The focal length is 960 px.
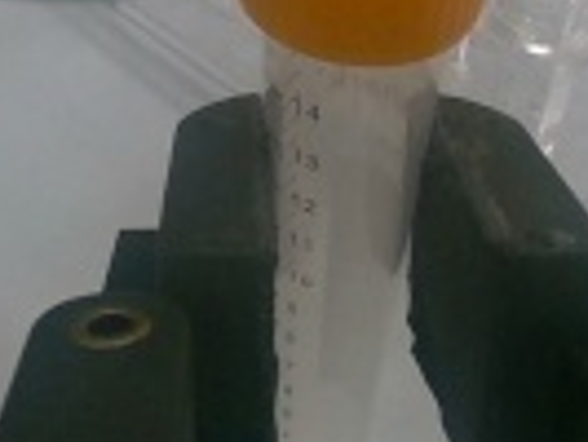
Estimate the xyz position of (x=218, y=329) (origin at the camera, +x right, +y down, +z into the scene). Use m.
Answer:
(-0.006, 0.008, 0.075)

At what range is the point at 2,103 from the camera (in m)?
0.268

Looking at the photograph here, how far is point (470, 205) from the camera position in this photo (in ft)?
0.271

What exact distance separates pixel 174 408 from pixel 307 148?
0.085ft

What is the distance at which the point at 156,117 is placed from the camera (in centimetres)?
26.6

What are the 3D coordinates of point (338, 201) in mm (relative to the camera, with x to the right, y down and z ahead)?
(4, -2, 84)

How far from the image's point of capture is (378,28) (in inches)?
2.58

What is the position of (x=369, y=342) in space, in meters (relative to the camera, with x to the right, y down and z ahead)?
(0.008, 0.013, 0.105)

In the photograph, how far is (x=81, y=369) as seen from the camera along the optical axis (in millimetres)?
67

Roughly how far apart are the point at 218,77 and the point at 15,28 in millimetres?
66

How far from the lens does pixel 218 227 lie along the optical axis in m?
0.077

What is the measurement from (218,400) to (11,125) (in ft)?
0.667

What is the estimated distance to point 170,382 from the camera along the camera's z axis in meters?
0.065

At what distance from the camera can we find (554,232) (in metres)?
0.078

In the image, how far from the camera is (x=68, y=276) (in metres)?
0.232
